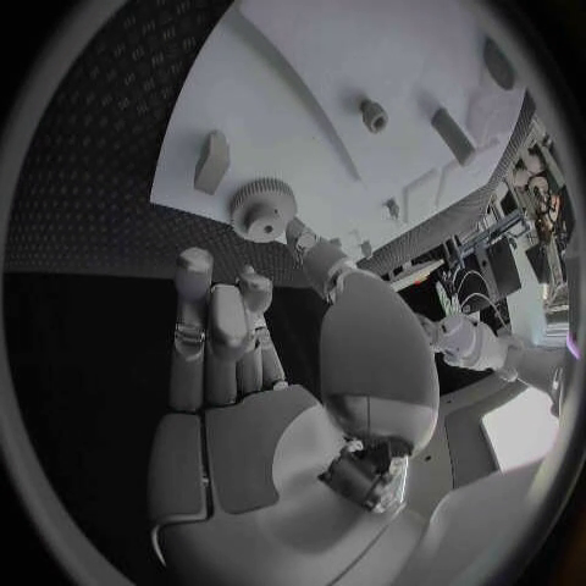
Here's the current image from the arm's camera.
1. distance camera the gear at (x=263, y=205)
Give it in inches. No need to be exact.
about 5 inches
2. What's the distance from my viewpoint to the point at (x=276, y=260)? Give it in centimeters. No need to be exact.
about 25 centimeters
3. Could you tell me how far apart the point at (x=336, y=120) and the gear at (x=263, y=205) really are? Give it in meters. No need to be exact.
about 0.07 meters
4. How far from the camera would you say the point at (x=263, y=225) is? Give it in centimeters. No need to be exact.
about 13 centimeters
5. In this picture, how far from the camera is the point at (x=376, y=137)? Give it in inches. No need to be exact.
about 4 inches
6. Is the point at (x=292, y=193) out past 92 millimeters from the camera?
yes
